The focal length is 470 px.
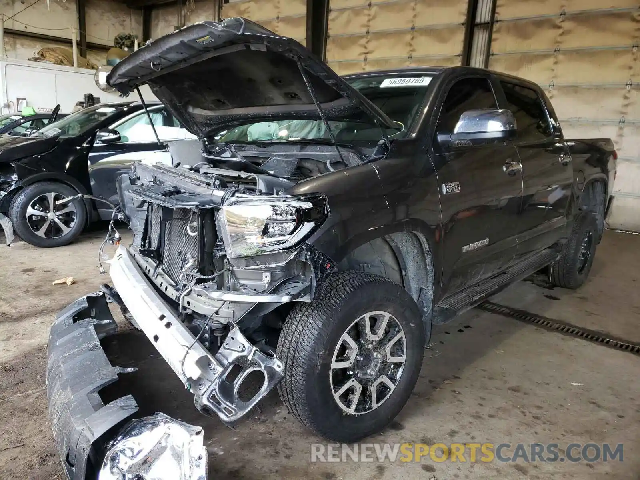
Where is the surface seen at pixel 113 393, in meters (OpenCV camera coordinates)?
(-1.11, 0.82, 2.53)

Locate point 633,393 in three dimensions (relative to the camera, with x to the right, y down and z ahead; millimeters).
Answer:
(1845, 902, 2773)

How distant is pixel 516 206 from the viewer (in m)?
2.99

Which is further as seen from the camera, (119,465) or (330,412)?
(330,412)

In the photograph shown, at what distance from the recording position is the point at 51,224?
5.29m

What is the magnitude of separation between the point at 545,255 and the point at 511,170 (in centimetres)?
118

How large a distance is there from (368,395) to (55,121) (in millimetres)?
6101

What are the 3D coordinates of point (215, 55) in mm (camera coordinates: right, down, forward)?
(-472, -832, 2127)

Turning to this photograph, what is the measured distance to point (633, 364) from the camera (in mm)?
3119

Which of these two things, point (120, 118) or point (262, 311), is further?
point (120, 118)

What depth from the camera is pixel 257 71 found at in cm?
229

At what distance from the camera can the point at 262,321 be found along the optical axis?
2211 mm

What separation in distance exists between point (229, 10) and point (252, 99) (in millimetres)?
10752

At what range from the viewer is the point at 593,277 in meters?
4.99

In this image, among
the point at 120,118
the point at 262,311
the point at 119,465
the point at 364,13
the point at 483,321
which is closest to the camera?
the point at 119,465

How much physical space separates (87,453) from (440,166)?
6.46ft

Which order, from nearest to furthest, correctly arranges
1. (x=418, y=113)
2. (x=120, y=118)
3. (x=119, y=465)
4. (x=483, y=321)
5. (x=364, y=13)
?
(x=119, y=465)
(x=418, y=113)
(x=483, y=321)
(x=120, y=118)
(x=364, y=13)

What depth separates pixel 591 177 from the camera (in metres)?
4.06

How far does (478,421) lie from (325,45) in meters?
9.71

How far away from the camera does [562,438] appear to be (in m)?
2.33

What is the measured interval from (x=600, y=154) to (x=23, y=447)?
4713 millimetres

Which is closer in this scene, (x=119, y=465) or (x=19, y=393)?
(x=119, y=465)

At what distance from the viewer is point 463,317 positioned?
379 centimetres
